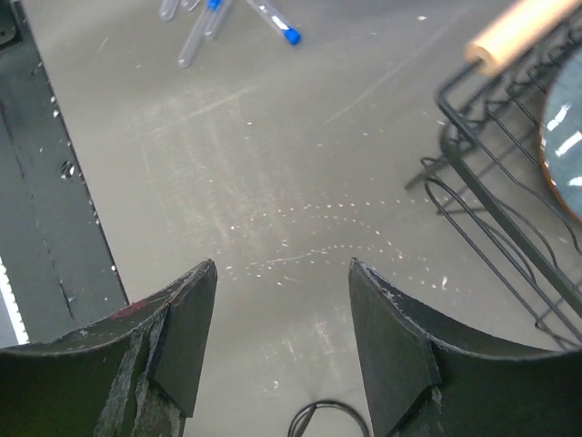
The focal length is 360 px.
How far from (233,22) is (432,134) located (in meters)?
0.245

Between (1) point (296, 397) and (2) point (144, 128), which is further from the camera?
(2) point (144, 128)

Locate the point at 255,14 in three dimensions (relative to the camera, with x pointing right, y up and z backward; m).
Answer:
(-0.039, 0.225, -0.384)

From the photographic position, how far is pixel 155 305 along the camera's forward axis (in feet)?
0.312

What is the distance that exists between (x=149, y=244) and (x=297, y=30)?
0.278 m

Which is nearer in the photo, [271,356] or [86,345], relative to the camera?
[86,345]

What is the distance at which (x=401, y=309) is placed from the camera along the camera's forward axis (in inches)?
3.65

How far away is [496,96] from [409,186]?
0.128 meters

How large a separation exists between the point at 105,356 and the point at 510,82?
16.75 inches

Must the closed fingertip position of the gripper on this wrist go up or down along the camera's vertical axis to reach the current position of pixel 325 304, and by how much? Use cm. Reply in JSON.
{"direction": "down", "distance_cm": 6.4}

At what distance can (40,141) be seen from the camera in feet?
1.284

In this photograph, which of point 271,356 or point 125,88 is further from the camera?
point 125,88

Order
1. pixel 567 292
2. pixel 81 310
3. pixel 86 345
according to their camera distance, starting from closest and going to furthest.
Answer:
pixel 86 345 < pixel 567 292 < pixel 81 310

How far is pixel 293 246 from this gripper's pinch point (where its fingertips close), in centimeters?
21.9

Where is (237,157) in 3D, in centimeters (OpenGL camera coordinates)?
(-5.6, 6.7, -37.7)

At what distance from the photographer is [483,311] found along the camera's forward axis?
349 millimetres

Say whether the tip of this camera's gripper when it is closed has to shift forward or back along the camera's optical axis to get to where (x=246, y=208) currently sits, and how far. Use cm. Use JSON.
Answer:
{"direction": "forward", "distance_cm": 22.4}

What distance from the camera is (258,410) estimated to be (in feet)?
1.184

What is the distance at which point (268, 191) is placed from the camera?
0.373 metres

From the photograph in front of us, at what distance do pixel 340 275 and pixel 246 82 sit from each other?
0.226 metres

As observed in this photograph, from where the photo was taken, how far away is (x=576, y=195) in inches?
12.24

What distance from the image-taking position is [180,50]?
1.273 feet

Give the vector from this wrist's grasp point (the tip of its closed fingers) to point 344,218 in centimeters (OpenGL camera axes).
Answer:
(5.8, 2.3, -21.6)

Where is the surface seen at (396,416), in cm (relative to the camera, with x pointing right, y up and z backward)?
(2.5, -4.7, -8.5)

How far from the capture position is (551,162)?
1.037 ft

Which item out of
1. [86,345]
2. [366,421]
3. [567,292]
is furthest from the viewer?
[366,421]

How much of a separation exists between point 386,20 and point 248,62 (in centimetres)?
15.2
